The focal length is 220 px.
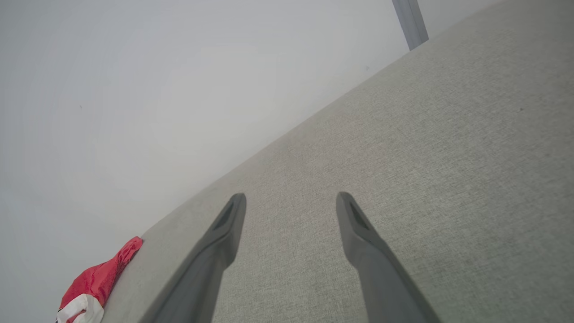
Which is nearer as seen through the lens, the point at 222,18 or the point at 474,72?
the point at 474,72

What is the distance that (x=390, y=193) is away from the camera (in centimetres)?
20.5

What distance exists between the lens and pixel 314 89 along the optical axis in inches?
23.04

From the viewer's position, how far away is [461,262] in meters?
0.145

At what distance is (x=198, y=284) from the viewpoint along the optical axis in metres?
0.065

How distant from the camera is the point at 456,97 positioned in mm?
231

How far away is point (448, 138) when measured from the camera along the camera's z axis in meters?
0.204

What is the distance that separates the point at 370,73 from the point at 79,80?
2.421 ft

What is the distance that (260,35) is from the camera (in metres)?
0.509

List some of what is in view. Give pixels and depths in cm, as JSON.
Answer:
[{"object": "garment", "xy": [96, 283], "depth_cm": 48.5}]

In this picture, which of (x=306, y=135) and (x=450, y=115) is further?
(x=306, y=135)

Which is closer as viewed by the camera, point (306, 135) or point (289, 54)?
point (306, 135)

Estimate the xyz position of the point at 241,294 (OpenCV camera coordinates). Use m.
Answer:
(-0.047, 0.143, 0.237)

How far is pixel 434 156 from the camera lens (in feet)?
0.657

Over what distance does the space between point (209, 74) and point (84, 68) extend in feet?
0.996

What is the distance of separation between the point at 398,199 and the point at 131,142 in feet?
2.388

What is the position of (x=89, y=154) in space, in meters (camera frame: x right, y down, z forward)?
(-0.609, -0.021, 0.673)

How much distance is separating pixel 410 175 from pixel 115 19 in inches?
25.39
